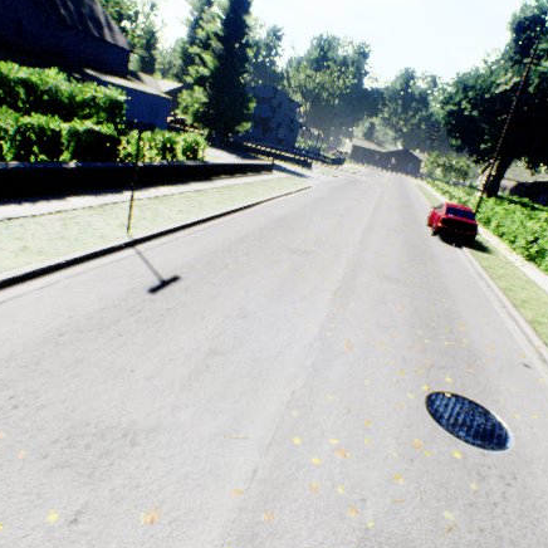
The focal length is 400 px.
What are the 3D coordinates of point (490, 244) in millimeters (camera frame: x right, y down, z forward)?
(11364, -1563, 20141)

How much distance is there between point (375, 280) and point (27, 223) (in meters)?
7.79

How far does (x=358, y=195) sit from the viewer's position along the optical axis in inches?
1124

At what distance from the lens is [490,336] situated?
8304 mm

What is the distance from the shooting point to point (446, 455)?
4.54 m

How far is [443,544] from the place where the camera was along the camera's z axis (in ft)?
11.4

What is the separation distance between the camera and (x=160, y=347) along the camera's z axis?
5.41 meters

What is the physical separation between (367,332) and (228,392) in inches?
128

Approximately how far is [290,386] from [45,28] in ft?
124

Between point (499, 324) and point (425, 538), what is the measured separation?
697 cm

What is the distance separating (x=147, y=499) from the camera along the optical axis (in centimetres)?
338

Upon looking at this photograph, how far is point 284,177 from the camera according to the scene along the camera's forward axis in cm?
2734

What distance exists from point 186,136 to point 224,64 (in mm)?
24004

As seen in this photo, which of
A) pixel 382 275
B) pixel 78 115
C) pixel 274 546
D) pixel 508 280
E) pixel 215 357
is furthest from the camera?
pixel 78 115

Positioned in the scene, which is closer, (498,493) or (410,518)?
(410,518)

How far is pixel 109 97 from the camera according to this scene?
47.2 feet

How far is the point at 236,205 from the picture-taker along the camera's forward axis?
14.7 meters

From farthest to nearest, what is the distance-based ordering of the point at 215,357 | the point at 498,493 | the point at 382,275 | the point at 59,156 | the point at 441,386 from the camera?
the point at 59,156, the point at 382,275, the point at 441,386, the point at 215,357, the point at 498,493

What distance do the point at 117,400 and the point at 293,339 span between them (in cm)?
277

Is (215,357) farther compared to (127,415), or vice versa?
(215,357)

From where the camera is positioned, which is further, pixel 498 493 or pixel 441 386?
pixel 441 386

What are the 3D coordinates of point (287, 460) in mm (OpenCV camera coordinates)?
(146, 1822, 4027)

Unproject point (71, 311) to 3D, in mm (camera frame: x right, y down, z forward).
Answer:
(-2783, 498, 5832)
